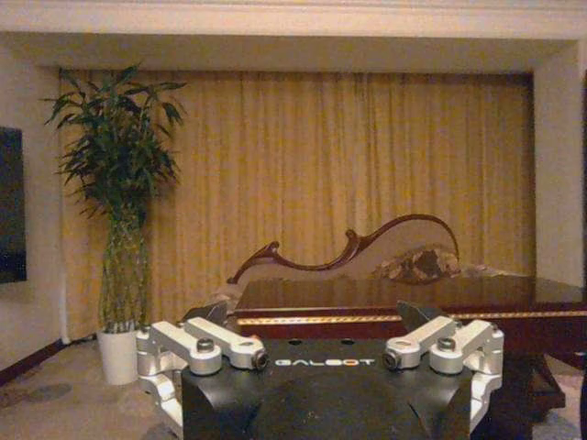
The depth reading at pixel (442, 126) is 324 cm.
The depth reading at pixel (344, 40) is 244 cm.
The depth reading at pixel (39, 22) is 227 cm.
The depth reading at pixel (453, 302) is 107 cm.
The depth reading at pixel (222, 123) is 311 cm.
